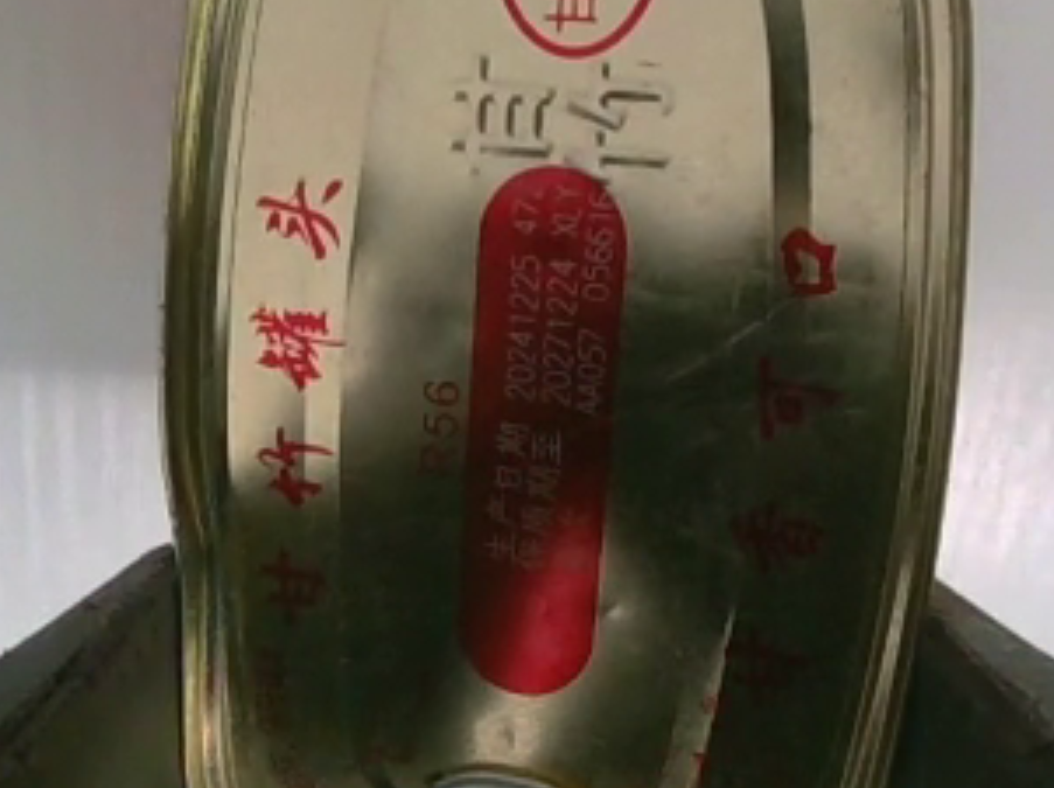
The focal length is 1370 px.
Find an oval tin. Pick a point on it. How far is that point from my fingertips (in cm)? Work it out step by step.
Where the fingertips would meet: pixel (525, 586), depth ≈ 14.9 cm
Oval tin: pixel (579, 106), depth ≈ 11.4 cm
Ahead = object depth - fingertip depth = 11.4 - 14.9 = -3.5 cm
Right of the fingertips ≈ 0.5 cm
Down from the fingertips ≈ -4.4 cm
Distance = sqrt(ahead^2 + right^2 + down^2) = sqrt((-3.5)^2 + 0.5^2 + (-4.4)^2) = 5.6 cm
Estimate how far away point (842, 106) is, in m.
0.11
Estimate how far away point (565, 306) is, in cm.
11.7
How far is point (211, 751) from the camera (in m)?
0.13
